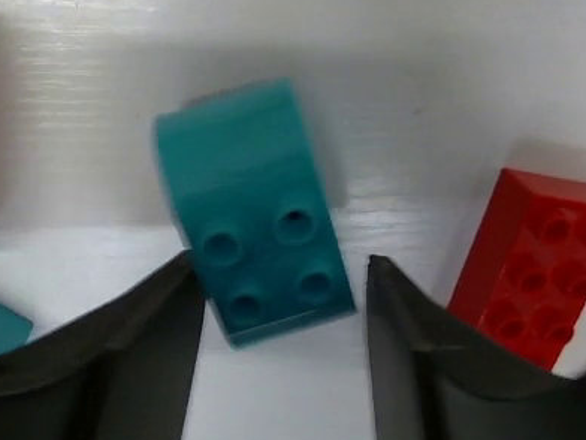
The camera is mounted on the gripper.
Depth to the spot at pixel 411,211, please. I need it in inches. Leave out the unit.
6.7

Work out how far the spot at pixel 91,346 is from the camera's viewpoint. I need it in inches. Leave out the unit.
3.4

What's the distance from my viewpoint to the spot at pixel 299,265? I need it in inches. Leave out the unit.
5.1

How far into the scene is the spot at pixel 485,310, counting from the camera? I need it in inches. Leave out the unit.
6.6

